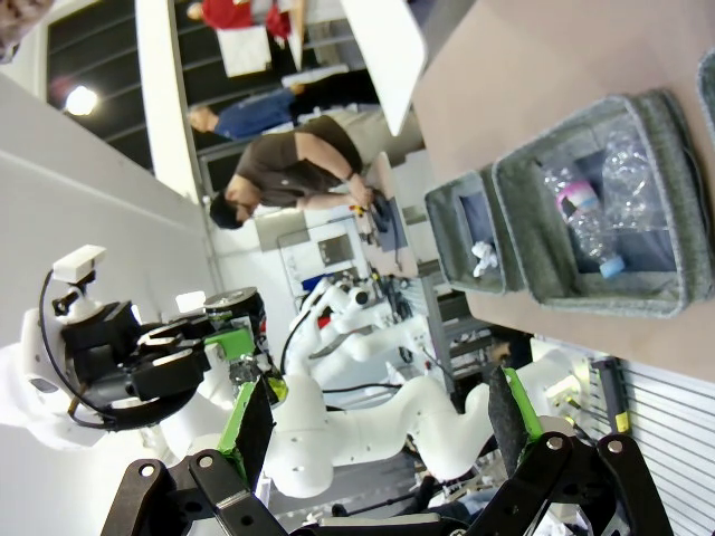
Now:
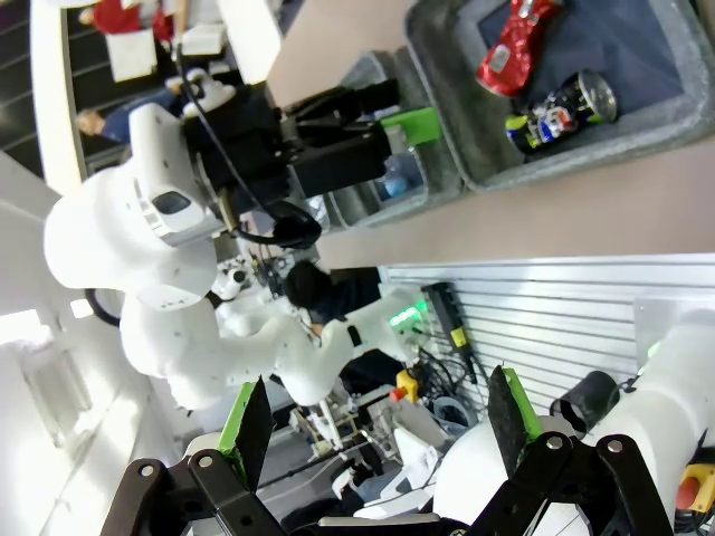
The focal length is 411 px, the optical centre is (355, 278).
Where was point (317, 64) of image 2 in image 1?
[494, 82]
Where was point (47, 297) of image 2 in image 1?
[151, 292]
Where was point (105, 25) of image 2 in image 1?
[215, 20]
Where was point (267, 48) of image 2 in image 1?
[408, 57]
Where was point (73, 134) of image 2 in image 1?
[184, 128]
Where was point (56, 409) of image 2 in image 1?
hidden
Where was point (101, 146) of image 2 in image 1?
[214, 141]
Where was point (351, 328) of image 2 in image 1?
hidden
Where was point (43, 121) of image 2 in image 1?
[152, 113]
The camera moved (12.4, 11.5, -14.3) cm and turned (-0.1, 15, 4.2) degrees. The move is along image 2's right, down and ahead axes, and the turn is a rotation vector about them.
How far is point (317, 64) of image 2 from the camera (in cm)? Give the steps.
In image 1: (494, 82)
Lens distortion: too large to triangulate
Estimated depth: about 78.8 cm
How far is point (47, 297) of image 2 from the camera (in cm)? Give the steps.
In image 1: (151, 292)
Lens distortion: too large to triangulate
Estimated depth: about 291.1 cm
